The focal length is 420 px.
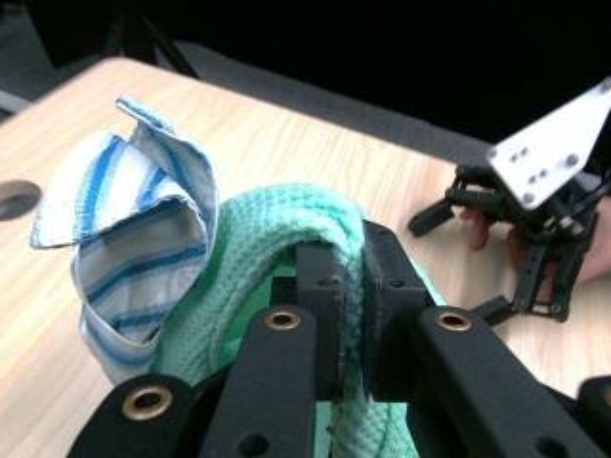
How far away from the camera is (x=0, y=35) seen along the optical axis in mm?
1787

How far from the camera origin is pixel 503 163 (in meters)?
0.280

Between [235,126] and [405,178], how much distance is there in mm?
192

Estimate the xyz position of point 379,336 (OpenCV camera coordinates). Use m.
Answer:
(0.014, 0.020, 0.077)

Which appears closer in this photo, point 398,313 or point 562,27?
point 398,313

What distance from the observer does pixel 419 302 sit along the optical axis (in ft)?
0.248

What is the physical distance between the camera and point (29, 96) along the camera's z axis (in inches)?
60.28

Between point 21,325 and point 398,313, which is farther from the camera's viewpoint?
point 21,325

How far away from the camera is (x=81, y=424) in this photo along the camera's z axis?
0.246m

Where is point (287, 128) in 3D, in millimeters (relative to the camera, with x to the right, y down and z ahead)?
(-20, -112, 465)

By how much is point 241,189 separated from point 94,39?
1.357 meters

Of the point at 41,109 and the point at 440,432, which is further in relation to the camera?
the point at 41,109

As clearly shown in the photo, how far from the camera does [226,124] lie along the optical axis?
0.456m

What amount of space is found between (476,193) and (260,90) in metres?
1.473

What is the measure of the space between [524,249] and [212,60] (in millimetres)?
1733

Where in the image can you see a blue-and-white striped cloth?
(130, 237)

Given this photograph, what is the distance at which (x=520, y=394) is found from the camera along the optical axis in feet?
0.176

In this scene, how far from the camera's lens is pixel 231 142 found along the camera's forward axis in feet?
1.437
